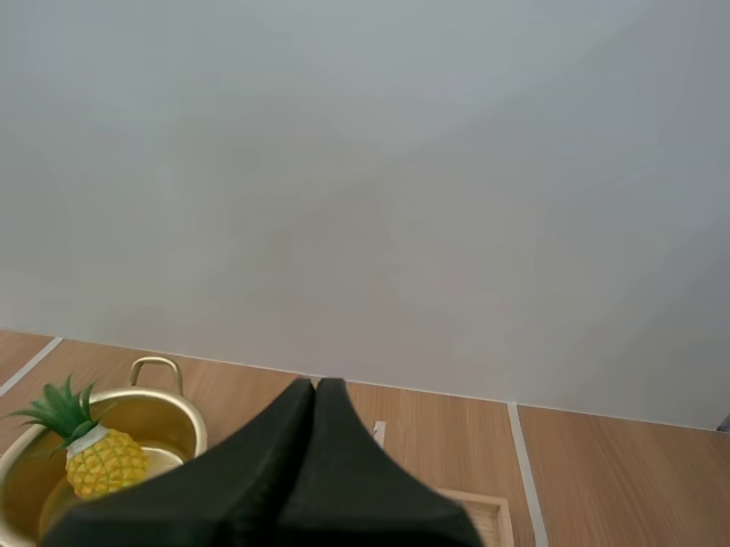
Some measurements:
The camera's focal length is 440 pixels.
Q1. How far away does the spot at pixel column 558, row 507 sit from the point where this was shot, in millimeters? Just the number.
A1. 443

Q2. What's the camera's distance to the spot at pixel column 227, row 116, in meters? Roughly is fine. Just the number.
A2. 0.41

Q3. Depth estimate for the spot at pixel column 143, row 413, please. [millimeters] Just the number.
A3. 448

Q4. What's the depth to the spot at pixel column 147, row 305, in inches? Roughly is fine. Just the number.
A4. 22

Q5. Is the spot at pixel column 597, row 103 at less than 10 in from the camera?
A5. no

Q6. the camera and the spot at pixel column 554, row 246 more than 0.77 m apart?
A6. no

